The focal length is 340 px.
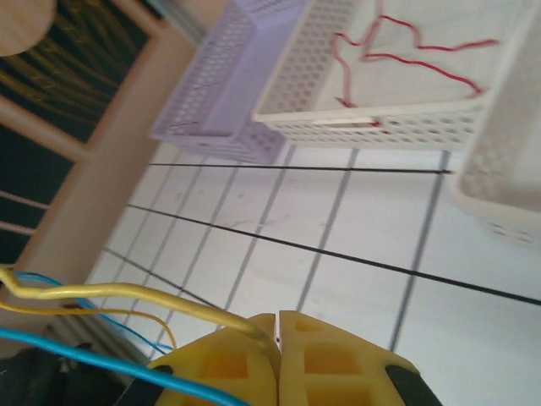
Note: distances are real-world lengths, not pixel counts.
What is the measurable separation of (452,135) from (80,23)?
0.755m

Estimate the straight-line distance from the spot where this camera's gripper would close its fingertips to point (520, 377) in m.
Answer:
0.216

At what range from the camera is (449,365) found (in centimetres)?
24.1

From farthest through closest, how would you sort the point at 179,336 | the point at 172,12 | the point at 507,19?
the point at 172,12
the point at 179,336
the point at 507,19

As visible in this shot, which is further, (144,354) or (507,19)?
(144,354)

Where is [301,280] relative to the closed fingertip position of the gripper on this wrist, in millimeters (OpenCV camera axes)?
(31, 44, 261)

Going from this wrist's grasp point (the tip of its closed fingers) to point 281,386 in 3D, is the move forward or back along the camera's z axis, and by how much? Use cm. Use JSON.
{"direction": "back", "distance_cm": 3.5}

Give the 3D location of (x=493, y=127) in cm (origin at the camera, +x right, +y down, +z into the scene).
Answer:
(15.3, -5.4, 22.6)

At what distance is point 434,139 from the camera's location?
0.302 meters

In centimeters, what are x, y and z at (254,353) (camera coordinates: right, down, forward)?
(-0.3, 3.0, 6.9)

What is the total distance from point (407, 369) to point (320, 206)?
0.323m

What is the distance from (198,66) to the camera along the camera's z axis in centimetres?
62.3

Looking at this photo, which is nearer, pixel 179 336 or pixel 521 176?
pixel 521 176

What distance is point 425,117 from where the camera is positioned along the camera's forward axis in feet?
0.889

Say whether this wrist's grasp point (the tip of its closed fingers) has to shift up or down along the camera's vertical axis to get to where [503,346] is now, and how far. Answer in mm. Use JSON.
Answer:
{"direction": "down", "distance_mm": 62}

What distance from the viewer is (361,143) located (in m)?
0.366

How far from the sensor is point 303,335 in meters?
0.075

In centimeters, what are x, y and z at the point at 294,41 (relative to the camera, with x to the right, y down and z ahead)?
(3.1, -21.2, 42.7)

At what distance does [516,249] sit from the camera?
9.73 inches

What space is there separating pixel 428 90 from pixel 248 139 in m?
0.213

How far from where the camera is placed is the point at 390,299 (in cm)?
28.8

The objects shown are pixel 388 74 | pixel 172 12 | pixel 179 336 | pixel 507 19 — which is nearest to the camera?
pixel 507 19

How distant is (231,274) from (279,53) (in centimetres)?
40.0

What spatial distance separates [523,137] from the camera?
0.270 m

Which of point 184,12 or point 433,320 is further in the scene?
point 184,12

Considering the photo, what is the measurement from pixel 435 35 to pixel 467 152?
0.243 m

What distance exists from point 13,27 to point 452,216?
78.9 cm
